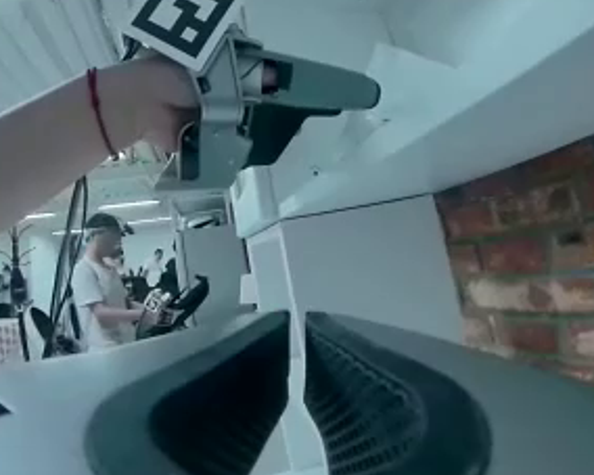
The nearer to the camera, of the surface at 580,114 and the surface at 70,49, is the surface at 580,114.
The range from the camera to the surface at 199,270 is 258cm.
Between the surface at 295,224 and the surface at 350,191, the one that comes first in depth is the surface at 350,191.
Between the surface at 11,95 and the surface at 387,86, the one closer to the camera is the surface at 387,86.
